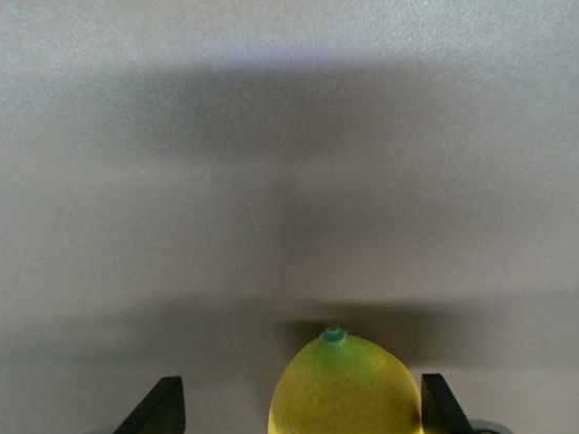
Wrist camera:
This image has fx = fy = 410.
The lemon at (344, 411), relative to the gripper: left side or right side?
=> right
